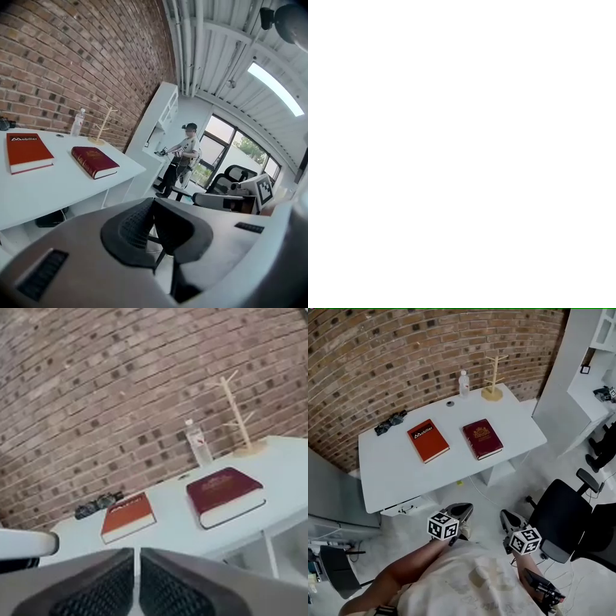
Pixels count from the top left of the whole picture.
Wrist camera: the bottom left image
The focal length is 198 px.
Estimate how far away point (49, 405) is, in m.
0.99
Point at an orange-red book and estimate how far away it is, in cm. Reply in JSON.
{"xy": [128, 516], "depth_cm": 61.1}
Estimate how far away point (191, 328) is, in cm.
88.1
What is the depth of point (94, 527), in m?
0.76
